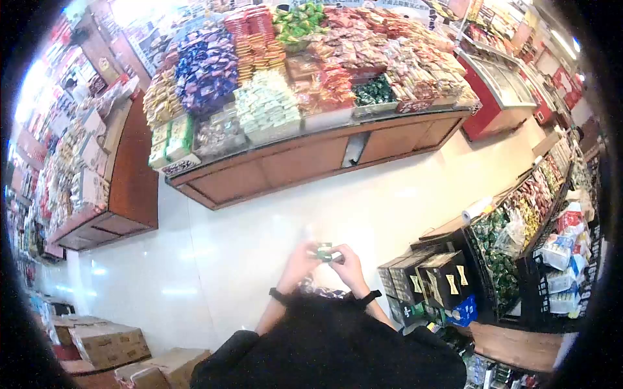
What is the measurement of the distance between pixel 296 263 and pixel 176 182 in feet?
3.581

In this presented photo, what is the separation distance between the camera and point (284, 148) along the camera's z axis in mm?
1243

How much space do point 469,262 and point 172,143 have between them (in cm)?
171.3

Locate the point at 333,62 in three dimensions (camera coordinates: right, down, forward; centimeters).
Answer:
(13.3, -70.6, 92.7)

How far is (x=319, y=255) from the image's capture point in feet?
1.779

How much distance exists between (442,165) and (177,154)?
8.250 feet

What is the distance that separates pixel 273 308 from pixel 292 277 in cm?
9.6

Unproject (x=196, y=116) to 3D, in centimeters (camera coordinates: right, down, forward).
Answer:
(-66.8, -43.6, 98.2)

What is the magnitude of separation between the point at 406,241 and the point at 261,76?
214.9cm

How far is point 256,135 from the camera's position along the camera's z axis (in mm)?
976

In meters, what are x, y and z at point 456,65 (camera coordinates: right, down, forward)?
(1.115, -0.953, 0.969)

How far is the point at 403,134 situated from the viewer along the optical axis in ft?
4.687

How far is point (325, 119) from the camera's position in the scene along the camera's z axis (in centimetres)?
103.5

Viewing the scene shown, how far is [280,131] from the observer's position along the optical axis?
1.022m

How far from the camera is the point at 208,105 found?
944mm

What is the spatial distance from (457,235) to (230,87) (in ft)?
4.837

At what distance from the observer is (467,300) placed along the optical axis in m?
0.694

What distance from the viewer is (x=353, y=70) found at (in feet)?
3.182

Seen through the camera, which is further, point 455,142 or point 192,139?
point 455,142
